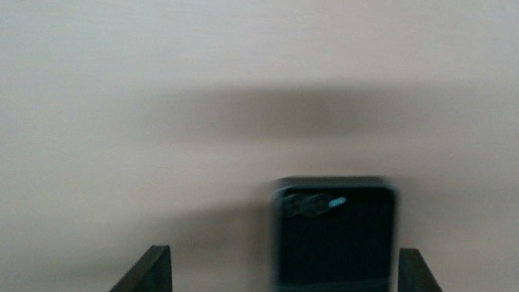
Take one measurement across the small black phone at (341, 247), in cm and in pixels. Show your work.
Real size ≈ 6.7 cm
Endpoints: (274, 247), (393, 247)
Size in the image = 393 - 274 = 119 px
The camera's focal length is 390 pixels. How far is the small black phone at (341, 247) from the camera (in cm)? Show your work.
Depth = focal length · real size / size in the image = 390 · 6.7 / 119 = 22.0 cm
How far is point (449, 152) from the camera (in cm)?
23.5
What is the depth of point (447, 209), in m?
0.241
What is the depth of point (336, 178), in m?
0.222
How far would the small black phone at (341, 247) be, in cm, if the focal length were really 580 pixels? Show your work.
Depth = focal length · real size / size in the image = 580 · 6.7 / 119 = 32.7 cm
